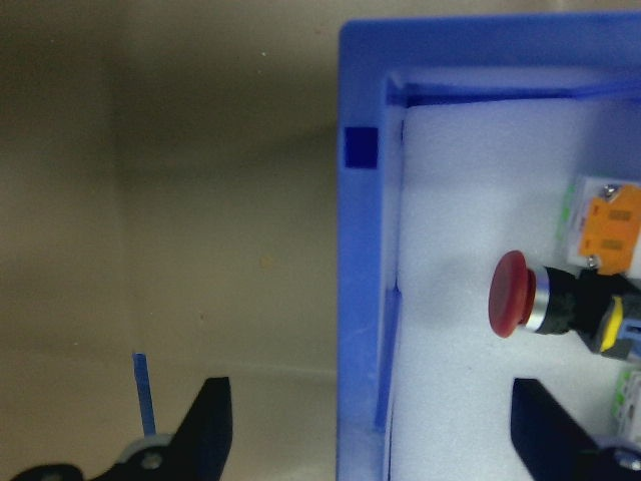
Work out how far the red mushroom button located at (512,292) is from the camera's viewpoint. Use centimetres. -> 19.2 cm
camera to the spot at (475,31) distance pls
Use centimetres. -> 10.3 cm
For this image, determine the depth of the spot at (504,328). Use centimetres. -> 19.5 cm
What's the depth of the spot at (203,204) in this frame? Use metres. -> 0.278 m
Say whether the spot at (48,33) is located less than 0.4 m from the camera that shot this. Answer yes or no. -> yes
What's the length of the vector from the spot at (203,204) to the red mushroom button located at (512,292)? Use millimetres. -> 178 mm
